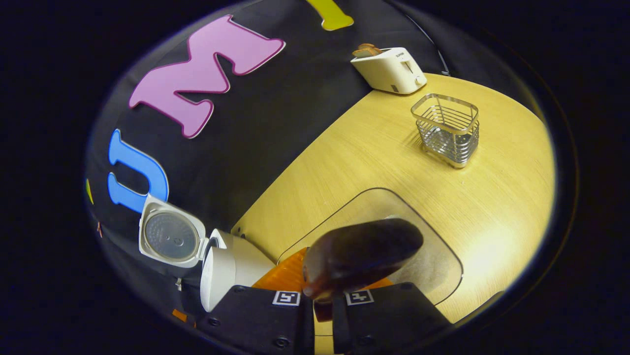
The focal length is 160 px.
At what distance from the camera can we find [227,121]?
0.33 metres

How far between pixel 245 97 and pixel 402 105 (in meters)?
0.43

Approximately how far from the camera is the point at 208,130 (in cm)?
31.6

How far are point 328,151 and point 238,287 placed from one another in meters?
0.45

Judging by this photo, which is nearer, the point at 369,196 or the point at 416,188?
the point at 416,188

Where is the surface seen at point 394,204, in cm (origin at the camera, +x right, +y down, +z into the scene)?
(14.3, 4.6, 26.0)

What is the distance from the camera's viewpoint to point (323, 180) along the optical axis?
427 millimetres

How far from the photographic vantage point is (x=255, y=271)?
0.24 m

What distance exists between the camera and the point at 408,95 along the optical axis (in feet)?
1.15

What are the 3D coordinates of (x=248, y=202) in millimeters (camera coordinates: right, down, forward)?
(-267, 92, 583)

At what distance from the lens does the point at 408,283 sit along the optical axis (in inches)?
2.40

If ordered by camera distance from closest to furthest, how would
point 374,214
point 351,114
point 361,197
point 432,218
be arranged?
point 432,218 < point 374,214 < point 361,197 < point 351,114

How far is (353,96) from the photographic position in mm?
473

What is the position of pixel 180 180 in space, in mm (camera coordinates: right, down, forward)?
(-401, -7, 346)

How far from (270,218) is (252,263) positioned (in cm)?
25.2

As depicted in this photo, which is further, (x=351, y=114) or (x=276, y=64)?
(x=351, y=114)

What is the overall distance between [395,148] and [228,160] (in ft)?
1.46

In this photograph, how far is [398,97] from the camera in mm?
379

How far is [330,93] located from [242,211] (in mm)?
601

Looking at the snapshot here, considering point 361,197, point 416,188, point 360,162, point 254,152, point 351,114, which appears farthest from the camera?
point 351,114

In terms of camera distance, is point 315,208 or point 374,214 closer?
point 374,214

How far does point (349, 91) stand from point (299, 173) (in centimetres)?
36.3

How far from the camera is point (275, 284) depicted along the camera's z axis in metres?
0.08
